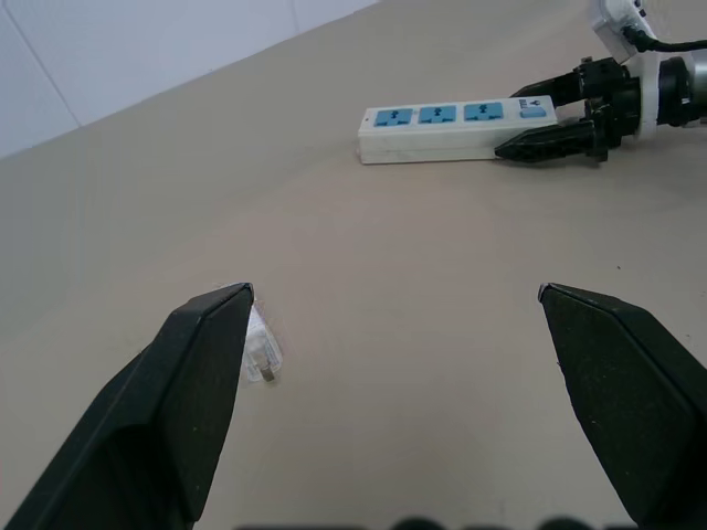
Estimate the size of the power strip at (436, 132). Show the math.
Physical size ≈ 16.5 cm
Endpoints: (359, 137), (549, 125)
Size in the image = √((549 − 359)² + (137 − 125)²) = 190 px
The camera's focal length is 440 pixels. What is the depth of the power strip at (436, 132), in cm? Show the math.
Depth = focal length × physical size / size in the image = 440 × 16.5 / 190 = 38.2 cm
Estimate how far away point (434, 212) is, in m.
0.354
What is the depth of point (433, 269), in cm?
30.8
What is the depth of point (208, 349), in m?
0.074
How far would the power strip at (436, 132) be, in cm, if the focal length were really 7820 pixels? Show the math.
Depth = focal length × physical size / size in the image = 7820 × 16.5 / 190 = 679.1 cm
